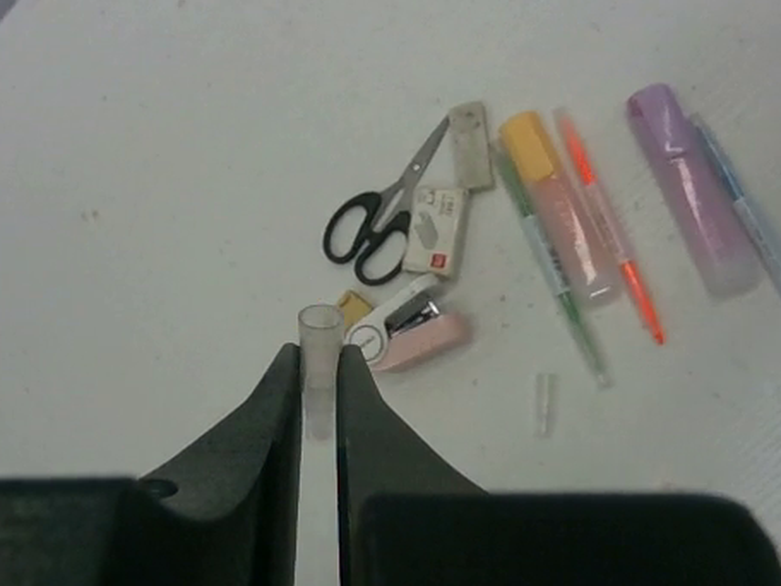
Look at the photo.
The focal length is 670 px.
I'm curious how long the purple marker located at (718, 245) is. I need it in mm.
around 117 millimeters

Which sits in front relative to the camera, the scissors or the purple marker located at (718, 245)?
the purple marker

